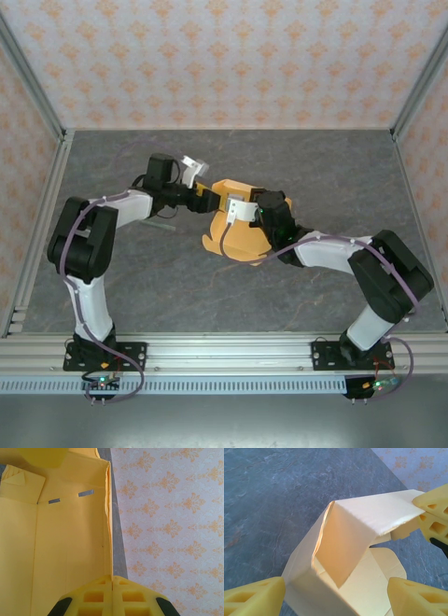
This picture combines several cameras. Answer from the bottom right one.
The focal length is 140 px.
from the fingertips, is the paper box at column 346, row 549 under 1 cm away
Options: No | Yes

No

